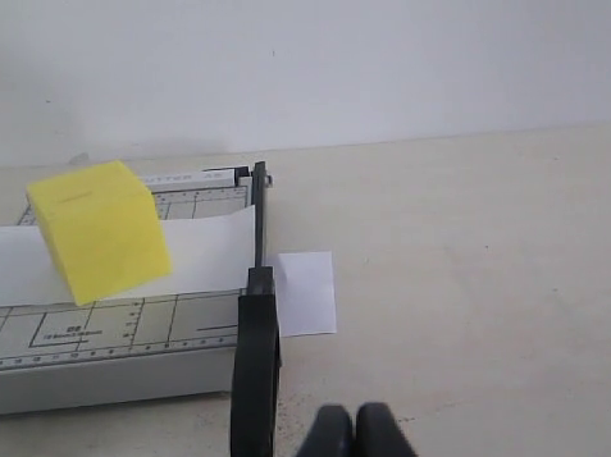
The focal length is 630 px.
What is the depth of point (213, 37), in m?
0.594
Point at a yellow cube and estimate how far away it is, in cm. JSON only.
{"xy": [96, 214], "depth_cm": 37.6}
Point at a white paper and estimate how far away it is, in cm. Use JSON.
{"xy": [304, 275], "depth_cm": 47.7}
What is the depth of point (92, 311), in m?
0.389
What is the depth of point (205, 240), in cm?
45.3
